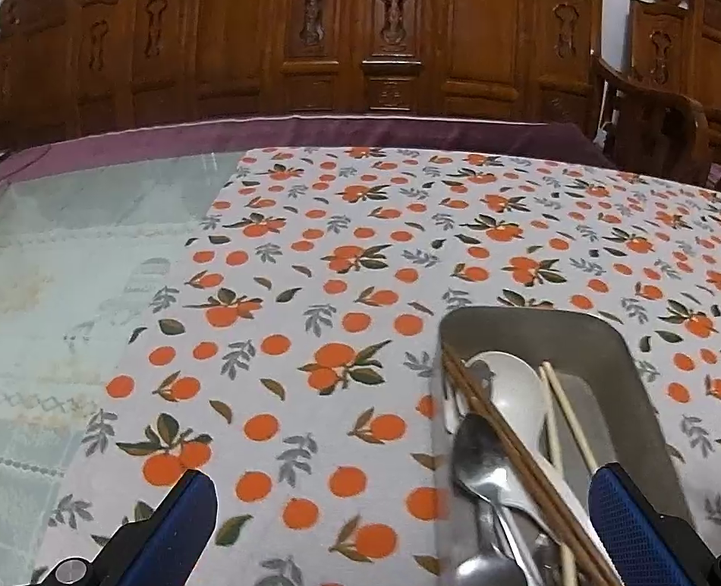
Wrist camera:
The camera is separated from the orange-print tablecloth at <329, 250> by 44.3 cm.
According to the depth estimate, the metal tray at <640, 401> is 22.9 cm from the camera.
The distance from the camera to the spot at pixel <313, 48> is 117.4 cm.
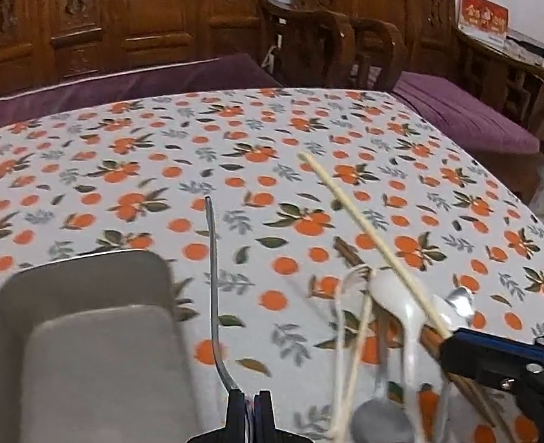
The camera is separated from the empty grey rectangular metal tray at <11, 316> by 22.3 cm.
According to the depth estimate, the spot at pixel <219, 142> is 50.5 cm from the camera.
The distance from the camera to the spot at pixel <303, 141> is 52.8 cm.
